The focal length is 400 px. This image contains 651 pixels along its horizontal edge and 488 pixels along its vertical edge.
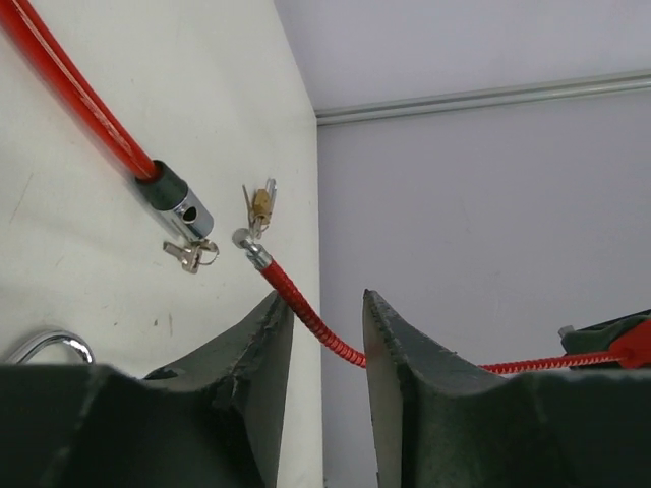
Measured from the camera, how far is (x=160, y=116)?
0.863 feet

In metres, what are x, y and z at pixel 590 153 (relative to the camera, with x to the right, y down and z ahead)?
(0.515, -0.185, 0.769)

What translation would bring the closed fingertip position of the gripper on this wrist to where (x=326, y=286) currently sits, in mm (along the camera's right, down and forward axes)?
(0, 57, 640)

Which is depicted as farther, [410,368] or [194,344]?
[194,344]

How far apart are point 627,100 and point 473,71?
0.317 metres

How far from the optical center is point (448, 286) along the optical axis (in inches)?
29.68

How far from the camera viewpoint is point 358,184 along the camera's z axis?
0.834m

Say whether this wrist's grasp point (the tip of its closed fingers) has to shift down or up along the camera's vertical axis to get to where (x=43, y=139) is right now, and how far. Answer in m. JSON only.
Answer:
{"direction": "up", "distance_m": 0.065}

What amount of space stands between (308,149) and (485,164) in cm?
36.0

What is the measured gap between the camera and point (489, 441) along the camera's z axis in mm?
34

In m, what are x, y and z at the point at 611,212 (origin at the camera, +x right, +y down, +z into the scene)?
(0.532, -0.065, 0.734)

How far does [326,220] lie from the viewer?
82.5 centimetres

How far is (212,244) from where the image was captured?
0.951 ft

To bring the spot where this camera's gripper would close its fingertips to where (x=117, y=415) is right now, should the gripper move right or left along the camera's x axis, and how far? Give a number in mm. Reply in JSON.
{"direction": "left", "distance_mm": 18}

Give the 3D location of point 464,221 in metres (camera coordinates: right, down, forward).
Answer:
(0.271, -0.053, 0.779)

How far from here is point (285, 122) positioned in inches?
22.90

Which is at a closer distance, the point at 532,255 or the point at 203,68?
the point at 203,68

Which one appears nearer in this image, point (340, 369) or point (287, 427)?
point (287, 427)

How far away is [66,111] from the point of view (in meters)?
0.185

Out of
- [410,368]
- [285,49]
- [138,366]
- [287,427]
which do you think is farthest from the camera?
[285,49]

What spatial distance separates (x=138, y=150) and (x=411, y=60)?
647 mm

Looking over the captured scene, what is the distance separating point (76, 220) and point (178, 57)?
0.540ft

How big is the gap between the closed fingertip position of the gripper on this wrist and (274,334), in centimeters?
5.4

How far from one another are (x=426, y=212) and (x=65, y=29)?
69.0 centimetres

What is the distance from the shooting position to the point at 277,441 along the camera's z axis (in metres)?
0.101

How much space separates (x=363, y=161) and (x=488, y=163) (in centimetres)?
25.2

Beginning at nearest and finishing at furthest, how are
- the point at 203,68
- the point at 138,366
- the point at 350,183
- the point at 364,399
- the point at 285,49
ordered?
the point at 138,366 → the point at 203,68 → the point at 285,49 → the point at 364,399 → the point at 350,183
